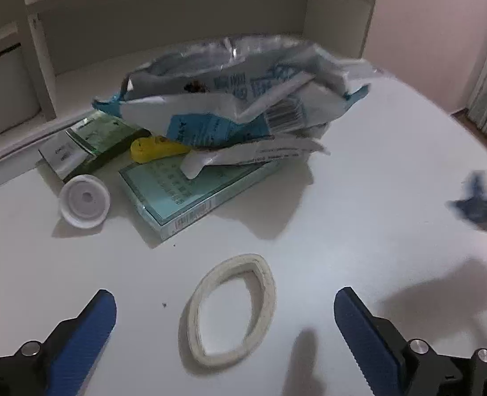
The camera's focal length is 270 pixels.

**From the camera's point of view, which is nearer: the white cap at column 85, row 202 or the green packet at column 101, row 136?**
The white cap

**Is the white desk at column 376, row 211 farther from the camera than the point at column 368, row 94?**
No

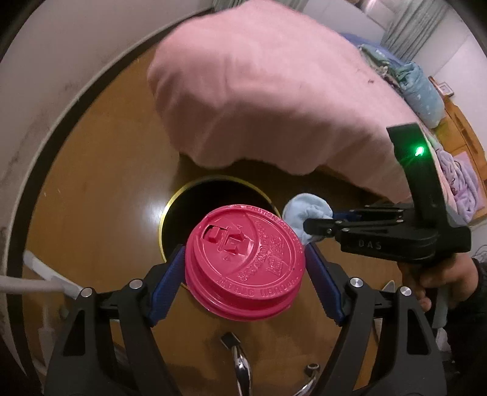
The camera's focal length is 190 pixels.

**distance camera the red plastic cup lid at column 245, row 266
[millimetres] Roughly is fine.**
102 mm

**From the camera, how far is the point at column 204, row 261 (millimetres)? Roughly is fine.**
98 mm

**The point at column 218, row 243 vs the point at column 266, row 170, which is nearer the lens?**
The point at column 218, row 243

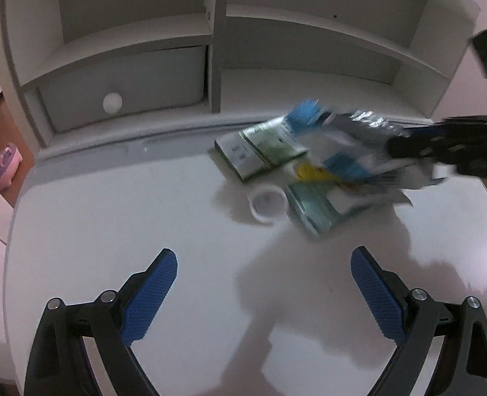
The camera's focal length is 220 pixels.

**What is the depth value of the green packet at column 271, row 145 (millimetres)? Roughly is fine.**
229 mm

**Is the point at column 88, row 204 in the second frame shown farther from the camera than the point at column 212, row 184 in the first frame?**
Yes

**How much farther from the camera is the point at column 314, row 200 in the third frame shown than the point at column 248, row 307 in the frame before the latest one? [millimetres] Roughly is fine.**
105 mm

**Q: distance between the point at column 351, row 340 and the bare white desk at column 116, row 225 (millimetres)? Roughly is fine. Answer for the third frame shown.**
215 mm

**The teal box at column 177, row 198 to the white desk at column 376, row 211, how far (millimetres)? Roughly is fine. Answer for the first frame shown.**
135 mm

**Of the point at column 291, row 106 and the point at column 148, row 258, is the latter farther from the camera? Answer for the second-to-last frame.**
Yes

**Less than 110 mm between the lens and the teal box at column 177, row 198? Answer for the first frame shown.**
No

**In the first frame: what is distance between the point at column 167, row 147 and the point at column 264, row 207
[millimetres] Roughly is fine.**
70 mm

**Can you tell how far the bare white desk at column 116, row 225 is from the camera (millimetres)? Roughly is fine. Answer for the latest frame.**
171 mm

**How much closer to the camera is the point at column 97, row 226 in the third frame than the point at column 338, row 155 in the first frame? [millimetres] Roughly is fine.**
48 mm

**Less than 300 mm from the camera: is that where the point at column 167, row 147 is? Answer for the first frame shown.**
Yes

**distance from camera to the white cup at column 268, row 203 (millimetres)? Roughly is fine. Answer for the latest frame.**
199 mm

